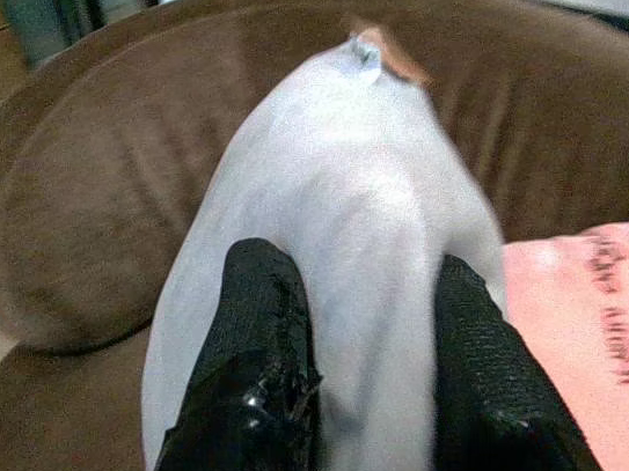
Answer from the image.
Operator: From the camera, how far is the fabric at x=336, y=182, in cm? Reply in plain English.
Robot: The distance from the camera to the fabric at x=336, y=182 is 8.2 centimetres.
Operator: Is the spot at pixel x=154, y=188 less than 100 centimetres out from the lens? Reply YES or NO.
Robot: YES.
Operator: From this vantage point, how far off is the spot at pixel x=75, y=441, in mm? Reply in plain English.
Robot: The z-distance from the camera to the spot at pixel x=75, y=441 is 487 millimetres.
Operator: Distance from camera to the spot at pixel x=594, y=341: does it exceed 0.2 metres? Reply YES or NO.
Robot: YES.
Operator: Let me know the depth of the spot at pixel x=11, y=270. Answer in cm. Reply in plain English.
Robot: Along the camera's viewing axis, the spot at pixel x=11, y=270 is 47.1 centimetres out.
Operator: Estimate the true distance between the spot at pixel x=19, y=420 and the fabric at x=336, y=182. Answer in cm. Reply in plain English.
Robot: Straight-line distance, the spot at pixel x=19, y=420 to the fabric at x=336, y=182: 57.3 centimetres.
